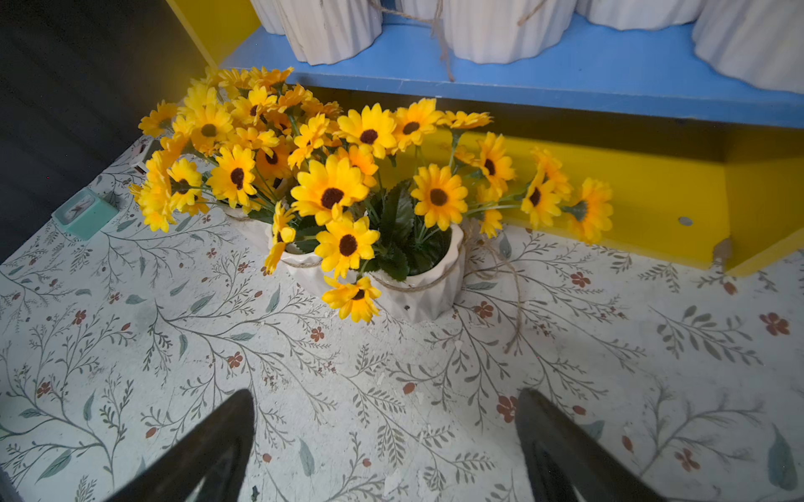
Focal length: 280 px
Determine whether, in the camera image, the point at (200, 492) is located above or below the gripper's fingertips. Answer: The point at (200, 492) appears below the gripper's fingertips in the camera image.
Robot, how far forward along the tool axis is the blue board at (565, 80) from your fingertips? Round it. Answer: Around 15 centimeters forward.
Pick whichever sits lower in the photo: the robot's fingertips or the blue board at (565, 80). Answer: The robot's fingertips are lower in the photo.
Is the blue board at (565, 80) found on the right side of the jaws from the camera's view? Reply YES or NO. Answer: YES
